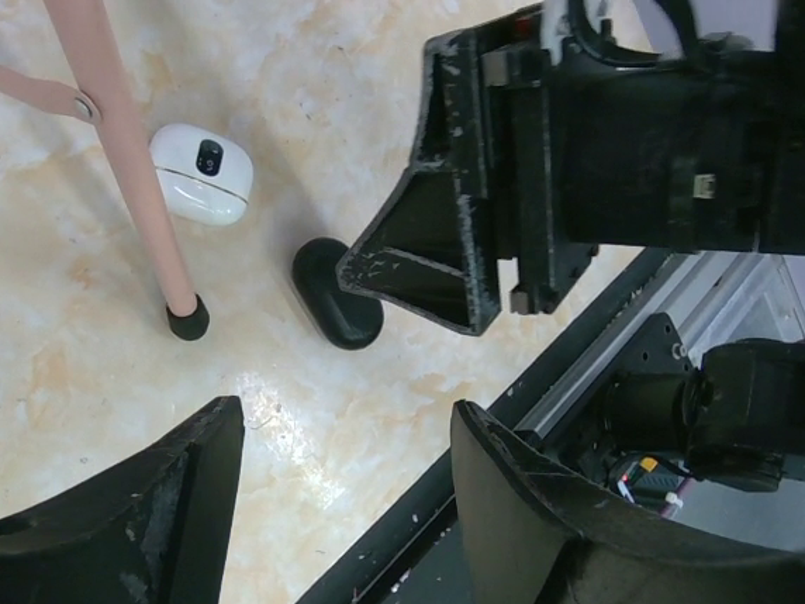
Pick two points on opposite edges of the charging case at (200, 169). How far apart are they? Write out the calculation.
Real span ≈ 4.4 cm
Endpoints: (184, 217), (212, 135)
Span in the image = √((212 - 184)² + (217 - 135)²) = 87 px
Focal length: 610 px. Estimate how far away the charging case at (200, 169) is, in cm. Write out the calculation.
Depth = focal length · real span / span in the image = 610 · 4.4 / 87 = 30.9 cm
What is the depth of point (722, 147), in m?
0.16
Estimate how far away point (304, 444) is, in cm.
34.4
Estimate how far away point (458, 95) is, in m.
0.18
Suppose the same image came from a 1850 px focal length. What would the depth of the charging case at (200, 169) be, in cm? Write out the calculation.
Depth = focal length · real span / span in the image = 1850 · 4.4 / 87 = 93.6 cm
